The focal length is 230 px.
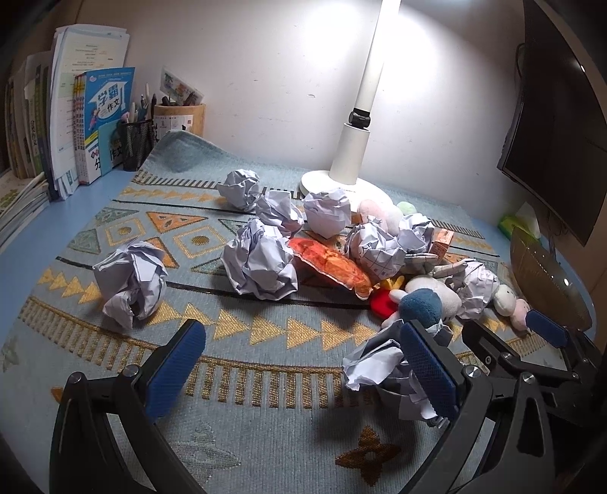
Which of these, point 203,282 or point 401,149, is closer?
point 203,282

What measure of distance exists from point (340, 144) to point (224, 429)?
0.386m

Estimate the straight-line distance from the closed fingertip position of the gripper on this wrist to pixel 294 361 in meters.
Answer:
0.041

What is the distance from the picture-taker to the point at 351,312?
0.622ft

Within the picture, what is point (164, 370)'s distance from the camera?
0.067 m

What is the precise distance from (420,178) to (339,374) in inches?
17.88

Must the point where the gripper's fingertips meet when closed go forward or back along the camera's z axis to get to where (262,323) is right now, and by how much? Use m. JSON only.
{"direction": "forward", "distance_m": 0.035}

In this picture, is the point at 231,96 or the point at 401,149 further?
the point at 401,149

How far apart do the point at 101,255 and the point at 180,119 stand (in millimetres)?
243

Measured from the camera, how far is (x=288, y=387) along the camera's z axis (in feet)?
0.428

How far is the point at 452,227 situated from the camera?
39.0 cm

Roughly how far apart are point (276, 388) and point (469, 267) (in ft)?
0.720

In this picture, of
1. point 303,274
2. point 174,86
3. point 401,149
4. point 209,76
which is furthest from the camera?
point 401,149

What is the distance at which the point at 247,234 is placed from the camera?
168mm

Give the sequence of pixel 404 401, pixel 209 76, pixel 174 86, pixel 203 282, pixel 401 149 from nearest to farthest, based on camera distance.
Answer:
1. pixel 404 401
2. pixel 203 282
3. pixel 174 86
4. pixel 209 76
5. pixel 401 149

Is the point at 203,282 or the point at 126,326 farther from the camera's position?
the point at 203,282

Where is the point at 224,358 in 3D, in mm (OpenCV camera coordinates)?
(-50, 69, 137)

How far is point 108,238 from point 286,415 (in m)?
0.246

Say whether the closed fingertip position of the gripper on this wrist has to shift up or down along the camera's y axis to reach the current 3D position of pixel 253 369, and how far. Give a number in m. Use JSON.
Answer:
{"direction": "down", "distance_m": 0.040}

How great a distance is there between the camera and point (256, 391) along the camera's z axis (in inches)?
4.88

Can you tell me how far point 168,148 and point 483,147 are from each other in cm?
65.8

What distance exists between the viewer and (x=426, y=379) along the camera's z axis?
7.4 cm

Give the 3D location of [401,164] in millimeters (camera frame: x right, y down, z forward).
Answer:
(209, -184, 426)

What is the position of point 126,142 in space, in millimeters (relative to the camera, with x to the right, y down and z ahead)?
(-324, -205, 304)

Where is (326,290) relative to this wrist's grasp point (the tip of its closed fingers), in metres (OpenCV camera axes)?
(0.023, -0.002, 0.074)

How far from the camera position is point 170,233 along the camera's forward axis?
0.221 meters

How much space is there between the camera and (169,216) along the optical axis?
0.803ft
